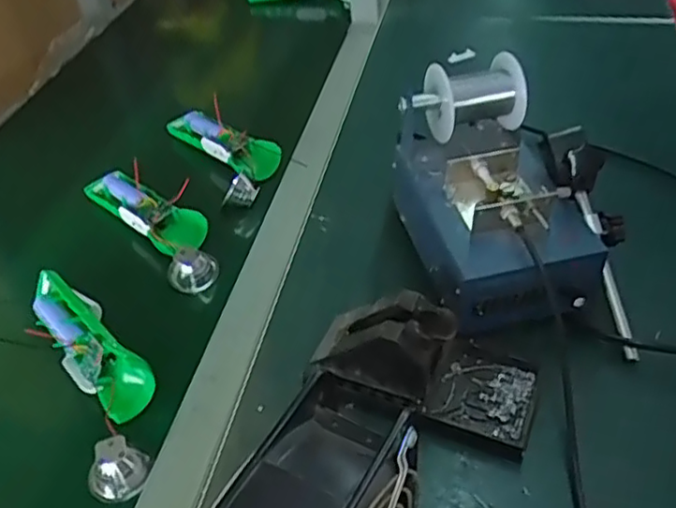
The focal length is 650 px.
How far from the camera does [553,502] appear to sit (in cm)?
41.2

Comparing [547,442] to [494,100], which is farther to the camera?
[494,100]

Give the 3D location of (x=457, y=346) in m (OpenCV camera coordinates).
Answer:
(0.087, 0.068, 0.480)

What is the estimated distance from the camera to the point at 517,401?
0.448 metres

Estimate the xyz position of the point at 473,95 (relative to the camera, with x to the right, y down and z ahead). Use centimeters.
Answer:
(11.1, -13.0, 53.7)

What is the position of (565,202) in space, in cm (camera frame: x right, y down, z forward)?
(16.6, -3.7, 48.0)

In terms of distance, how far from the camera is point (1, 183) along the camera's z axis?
2.335 feet

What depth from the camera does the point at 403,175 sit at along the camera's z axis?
532 millimetres

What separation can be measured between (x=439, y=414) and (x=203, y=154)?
0.360 metres

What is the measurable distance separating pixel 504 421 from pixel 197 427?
0.693 ft

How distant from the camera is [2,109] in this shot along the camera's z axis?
27.22 inches

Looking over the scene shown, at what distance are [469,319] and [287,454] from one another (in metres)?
0.233

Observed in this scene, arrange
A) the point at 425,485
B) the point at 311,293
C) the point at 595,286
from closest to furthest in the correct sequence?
the point at 425,485 < the point at 595,286 < the point at 311,293

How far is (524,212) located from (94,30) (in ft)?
1.917

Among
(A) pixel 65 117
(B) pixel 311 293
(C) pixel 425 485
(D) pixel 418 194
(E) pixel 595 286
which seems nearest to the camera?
(C) pixel 425 485

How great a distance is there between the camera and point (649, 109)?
681 mm

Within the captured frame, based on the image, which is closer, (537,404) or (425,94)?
(537,404)

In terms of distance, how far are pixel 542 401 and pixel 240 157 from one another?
34.7 centimetres

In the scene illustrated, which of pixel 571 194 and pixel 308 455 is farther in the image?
pixel 571 194

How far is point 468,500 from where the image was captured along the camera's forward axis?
41.2cm

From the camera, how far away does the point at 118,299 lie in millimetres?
708

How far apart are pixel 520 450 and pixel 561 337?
0.332 ft

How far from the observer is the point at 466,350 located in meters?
0.479
